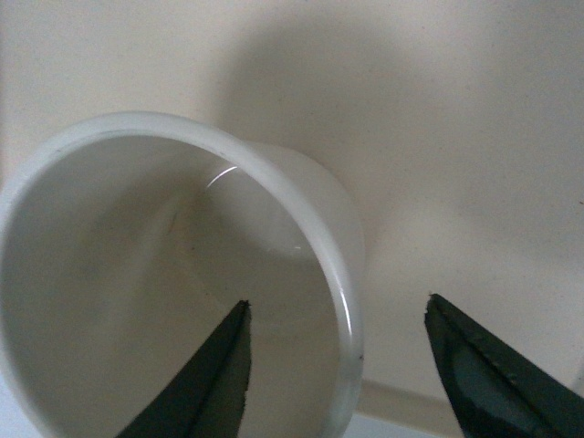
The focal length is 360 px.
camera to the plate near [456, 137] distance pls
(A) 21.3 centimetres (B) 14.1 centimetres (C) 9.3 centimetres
(B) 14.1 centimetres
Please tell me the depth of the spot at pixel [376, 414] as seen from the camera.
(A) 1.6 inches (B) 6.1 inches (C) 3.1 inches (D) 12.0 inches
(B) 6.1 inches
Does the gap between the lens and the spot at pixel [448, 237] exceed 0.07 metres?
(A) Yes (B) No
(A) Yes
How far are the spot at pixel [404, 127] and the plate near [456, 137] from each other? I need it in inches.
0.8 inches
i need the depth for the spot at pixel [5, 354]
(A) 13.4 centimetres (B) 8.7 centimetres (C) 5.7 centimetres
(B) 8.7 centimetres
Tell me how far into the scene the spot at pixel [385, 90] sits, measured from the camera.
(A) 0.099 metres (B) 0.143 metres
(B) 0.143 metres
